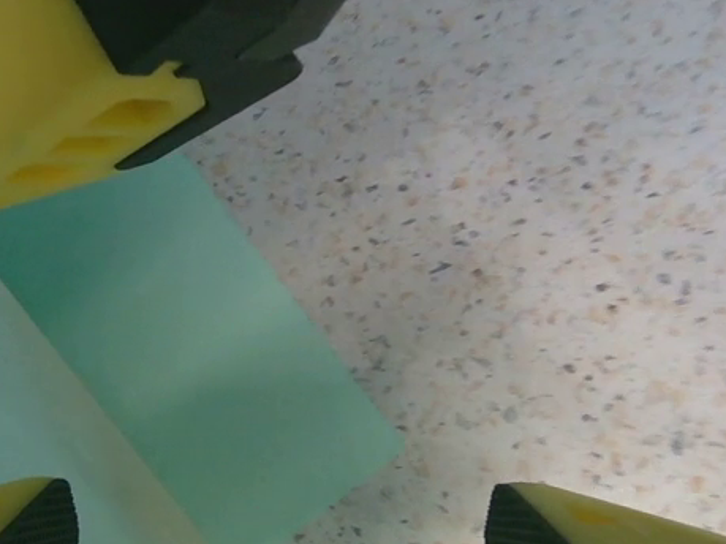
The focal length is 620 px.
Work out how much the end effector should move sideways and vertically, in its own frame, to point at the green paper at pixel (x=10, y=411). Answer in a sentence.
Move the gripper 6.9 cm to the left and 2.7 cm down.
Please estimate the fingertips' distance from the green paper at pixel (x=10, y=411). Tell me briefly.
roughly 9.2 cm
